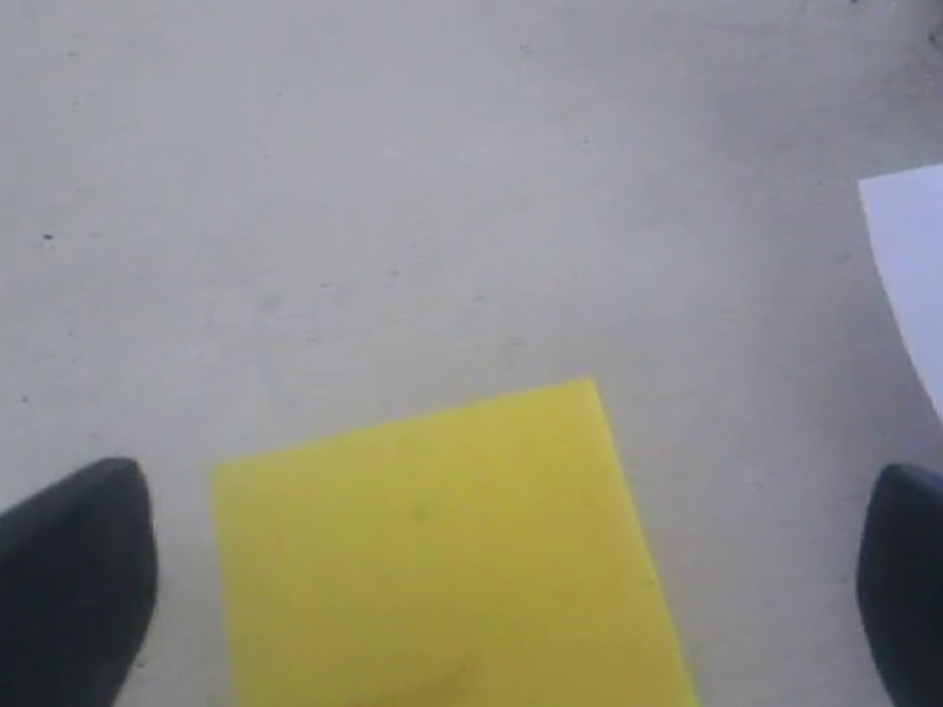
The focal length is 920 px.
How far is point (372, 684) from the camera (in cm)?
12.8
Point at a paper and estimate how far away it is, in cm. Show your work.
Pixel: (453, 642)
Endpoints: (237, 685), (658, 586)
Apparent span = √((658 - 237)² + (685 - 586)²) = 432 px
Actual span ≈ 6.1 cm
Distance = focal length × actual span / apparent span = 920 × 6.1 / 432 = 13.0 cm
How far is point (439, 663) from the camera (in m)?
0.129
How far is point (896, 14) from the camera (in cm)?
26.8
